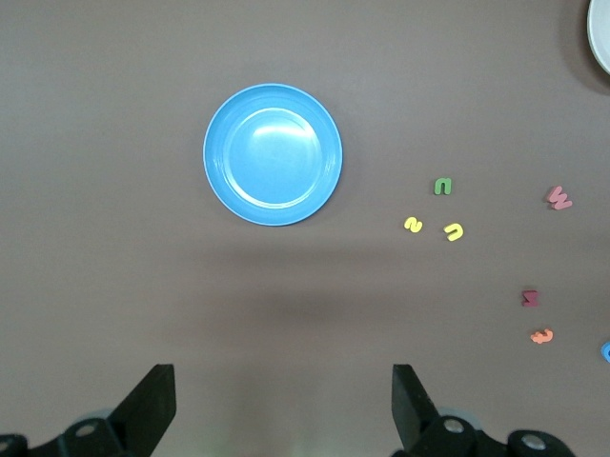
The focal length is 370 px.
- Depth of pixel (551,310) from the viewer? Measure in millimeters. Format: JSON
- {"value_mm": 575}
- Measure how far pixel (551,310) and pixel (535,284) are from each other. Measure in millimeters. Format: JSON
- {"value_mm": 53}
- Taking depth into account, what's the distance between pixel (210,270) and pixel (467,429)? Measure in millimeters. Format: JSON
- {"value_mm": 515}
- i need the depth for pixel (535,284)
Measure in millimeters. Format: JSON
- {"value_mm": 567}
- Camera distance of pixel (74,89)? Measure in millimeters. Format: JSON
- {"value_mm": 533}
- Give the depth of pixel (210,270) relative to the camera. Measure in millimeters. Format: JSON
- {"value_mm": 578}
